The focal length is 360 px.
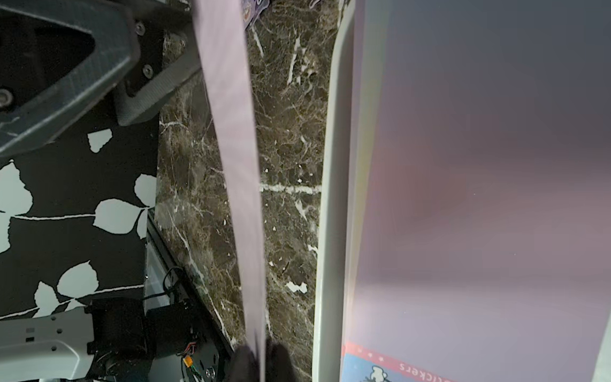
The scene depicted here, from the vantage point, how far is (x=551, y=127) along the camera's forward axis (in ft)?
0.473

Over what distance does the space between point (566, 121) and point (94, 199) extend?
752 mm

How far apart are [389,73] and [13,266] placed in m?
0.785

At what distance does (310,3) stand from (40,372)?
458mm

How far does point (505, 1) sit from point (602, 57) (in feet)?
0.117

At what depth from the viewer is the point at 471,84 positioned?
5.80 inches

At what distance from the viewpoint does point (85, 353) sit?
0.410m

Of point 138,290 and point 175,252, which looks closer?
point 175,252

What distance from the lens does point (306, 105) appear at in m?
0.300

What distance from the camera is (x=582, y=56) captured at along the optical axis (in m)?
0.136

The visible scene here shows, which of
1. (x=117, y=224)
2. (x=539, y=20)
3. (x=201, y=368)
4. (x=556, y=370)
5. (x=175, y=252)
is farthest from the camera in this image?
(x=117, y=224)

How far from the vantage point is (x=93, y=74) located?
0.108 m

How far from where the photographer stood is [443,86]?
15.0 centimetres

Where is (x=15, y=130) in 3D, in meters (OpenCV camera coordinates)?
(-0.105, -0.020, 0.115)

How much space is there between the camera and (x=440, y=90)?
15.1cm

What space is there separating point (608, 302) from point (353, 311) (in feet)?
0.310

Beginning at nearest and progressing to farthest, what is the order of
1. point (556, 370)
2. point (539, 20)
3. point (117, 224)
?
point (539, 20) → point (556, 370) → point (117, 224)

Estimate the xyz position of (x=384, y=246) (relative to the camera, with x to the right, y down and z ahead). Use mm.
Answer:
(34, 22, 173)

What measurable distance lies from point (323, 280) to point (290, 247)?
0.143 metres

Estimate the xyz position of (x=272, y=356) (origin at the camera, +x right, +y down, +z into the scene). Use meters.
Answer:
(-0.009, 0.036, 0.090)

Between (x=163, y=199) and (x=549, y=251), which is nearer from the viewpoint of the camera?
(x=549, y=251)

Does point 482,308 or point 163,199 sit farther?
point 163,199

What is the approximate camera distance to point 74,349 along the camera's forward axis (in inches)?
15.96
